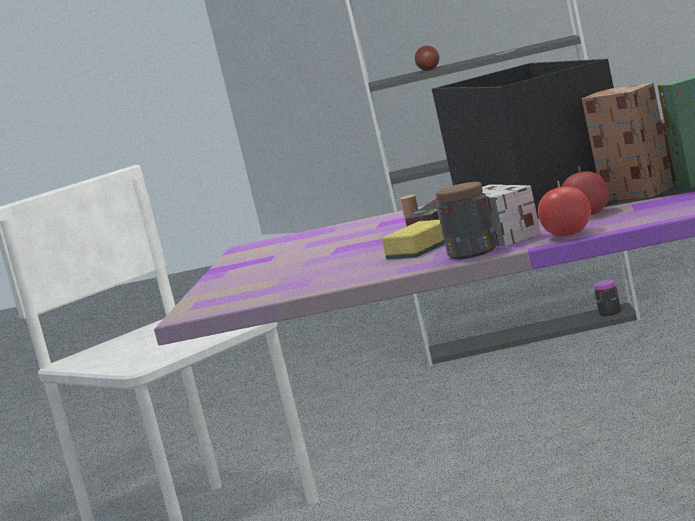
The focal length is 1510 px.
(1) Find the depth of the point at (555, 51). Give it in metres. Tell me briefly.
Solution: Estimated at 6.15 m.
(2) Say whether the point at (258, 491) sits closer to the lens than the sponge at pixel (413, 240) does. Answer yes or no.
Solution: No.
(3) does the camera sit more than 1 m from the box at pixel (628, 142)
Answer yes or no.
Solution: Yes.
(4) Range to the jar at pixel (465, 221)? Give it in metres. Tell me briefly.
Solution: Around 2.26 m.
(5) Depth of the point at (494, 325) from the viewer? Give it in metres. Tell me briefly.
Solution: That's 4.86 m.
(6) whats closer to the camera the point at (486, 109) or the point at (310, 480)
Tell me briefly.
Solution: The point at (486, 109) is closest.
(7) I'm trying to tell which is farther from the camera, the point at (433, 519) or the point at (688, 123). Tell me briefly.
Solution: Looks like the point at (433, 519).
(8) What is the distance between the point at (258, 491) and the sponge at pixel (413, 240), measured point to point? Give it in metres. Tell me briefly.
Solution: ~1.56 m
